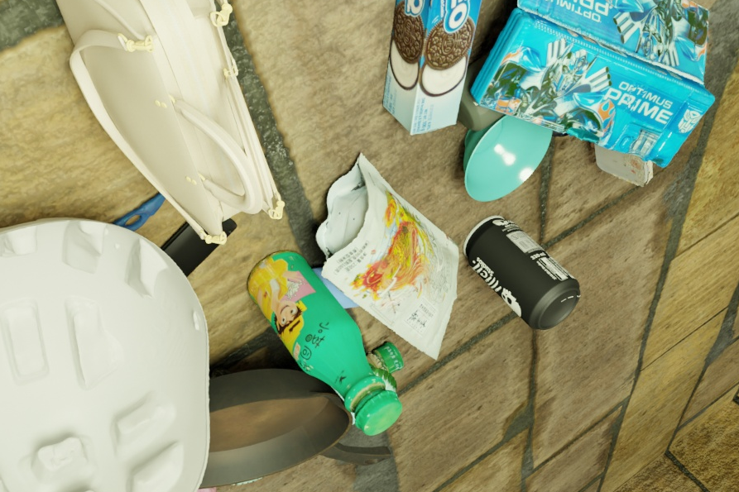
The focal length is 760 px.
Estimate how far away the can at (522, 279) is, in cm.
95.0
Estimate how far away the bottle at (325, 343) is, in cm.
73.4
